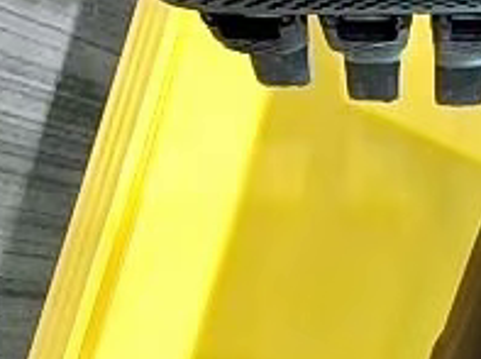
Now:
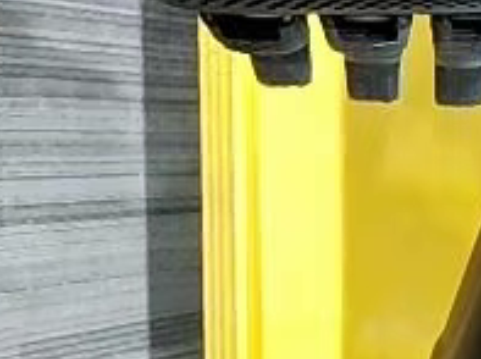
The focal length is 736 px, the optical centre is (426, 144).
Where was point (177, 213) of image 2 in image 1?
[22, 295]
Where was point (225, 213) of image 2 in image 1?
[54, 346]
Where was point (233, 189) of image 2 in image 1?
[69, 324]
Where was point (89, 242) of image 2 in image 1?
out of view
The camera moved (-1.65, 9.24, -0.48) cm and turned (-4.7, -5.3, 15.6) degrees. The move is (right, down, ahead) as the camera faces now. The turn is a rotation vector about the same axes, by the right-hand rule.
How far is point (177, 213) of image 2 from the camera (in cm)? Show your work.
Match in image 1: (22, 295)
Lens distortion: small
Corrected for the turn = (22, 295) rotated by (4.7, 5.3, -15.6) degrees = (155, 316)
Disparity in y = 316 − 213 = 103 px
Pixels from centre = 316 − 144 = 172 px
Depth = (focal length × move down − pixels from centre × move ahead) / disparity = (736 × 9.24 − 172 × (-0.48)) / 103 = (6800.64 − (-82.56)) / 103 = 6883.2 / 103 = 66.8 cm
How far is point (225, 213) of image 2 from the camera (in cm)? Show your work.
Match in image 1: (54, 346)
Lens distortion: small
Corrected for the turn = (54, 346) rotated by (4.7, 5.3, -15.6) degrees = (197, 354)
Disparity in y = 354 − 213 = 141 px
Pixels from centre = 354 − 144 = 210 px
Depth = (focal length × move down − pixels from centre × move ahead) / disparity = (736 × 9.24 − 210 × (-0.48)) / 141 = (6800.64 − (-100.8)) / 141 = 6901.44 / 141 = 48.9 cm
